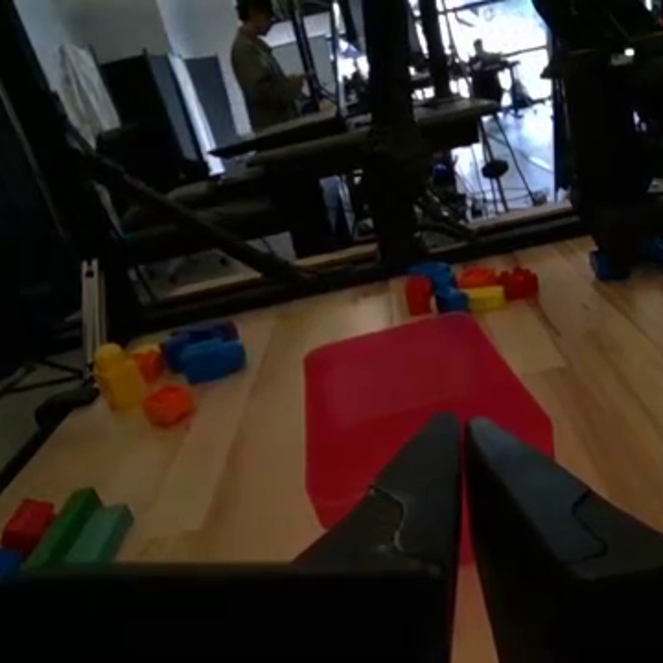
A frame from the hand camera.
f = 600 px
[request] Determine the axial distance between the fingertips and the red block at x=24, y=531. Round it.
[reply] 0.21 m.
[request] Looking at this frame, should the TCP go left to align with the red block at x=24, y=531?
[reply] Yes
